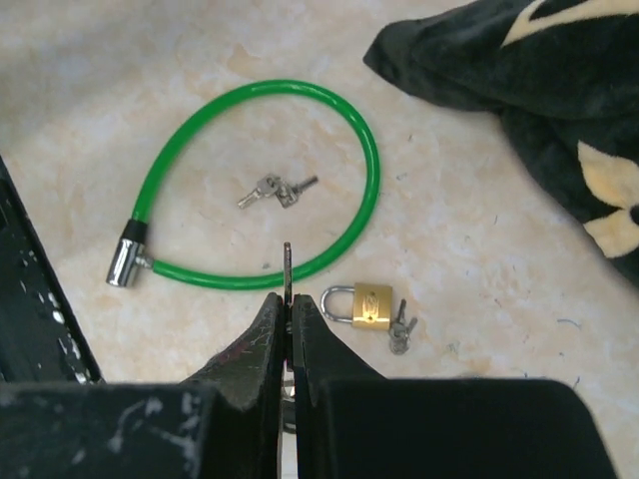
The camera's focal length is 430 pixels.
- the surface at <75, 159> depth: 39 centimetres
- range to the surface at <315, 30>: 42 centimetres
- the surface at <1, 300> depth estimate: 36 centimetres
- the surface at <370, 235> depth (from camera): 38 centimetres
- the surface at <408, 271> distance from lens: 37 centimetres
